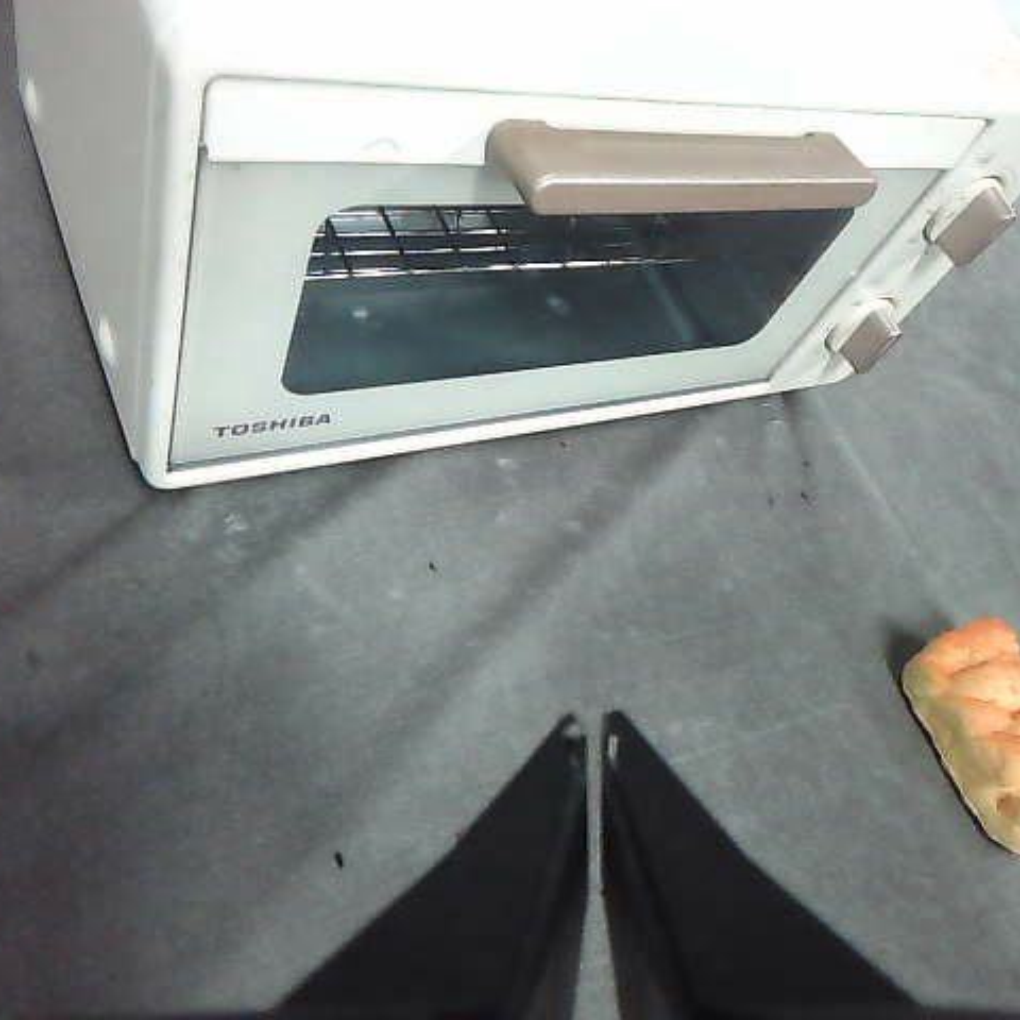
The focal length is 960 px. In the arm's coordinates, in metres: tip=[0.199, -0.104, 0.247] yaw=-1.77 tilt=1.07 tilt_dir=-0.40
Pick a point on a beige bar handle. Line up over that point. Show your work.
Beige bar handle: pixel (676, 168)
Spot straight below the gripper: below the picture
Offset right in the picture ≈ 0.034 m
Offset up in the picture ≈ 0.189 m
Picture right, in the arm's axes = (cos(yaw), sin(yaw)) = (cos(-1.77), sin(-1.77)) = (-0.198, -0.980)
Picture up, in the arm's axes = (-sin(yaw), cos(yaw)) = (0.980, -0.198)
Move = offset right × picture right + offset up × picture up = 0.034 × (-0.198, -0.980) + 0.189 × (0.980, -0.198) = (0.178, -0.071) m
New position = tip + move = (0.199, -0.104) + (0.178, -0.071) = (0.377, -0.175) m
Length of the move = √(0.178² + (-0.071)²) = 0.192 m
Already lined up (within 0.02 m)? 0.192 ≥ 0.02, so no
